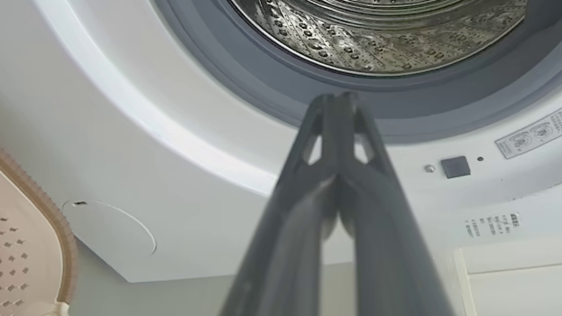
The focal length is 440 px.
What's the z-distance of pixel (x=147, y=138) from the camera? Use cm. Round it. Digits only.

42

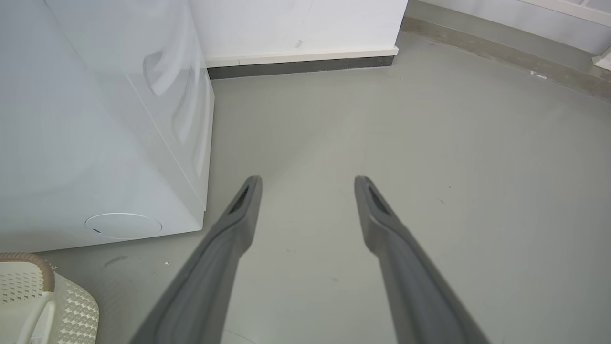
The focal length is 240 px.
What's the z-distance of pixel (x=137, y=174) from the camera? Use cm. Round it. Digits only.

31

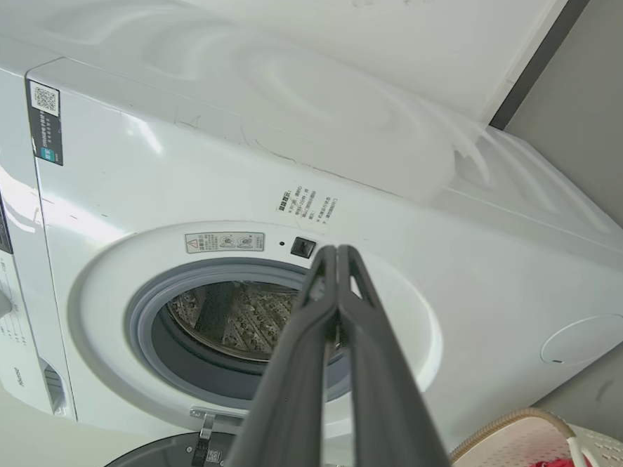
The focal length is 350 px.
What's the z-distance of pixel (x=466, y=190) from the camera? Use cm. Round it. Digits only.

38

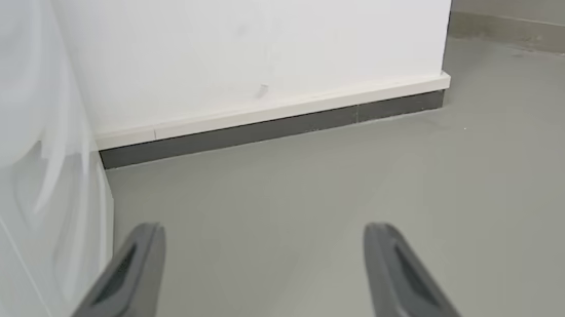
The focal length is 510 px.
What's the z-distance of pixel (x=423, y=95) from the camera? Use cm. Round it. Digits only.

105

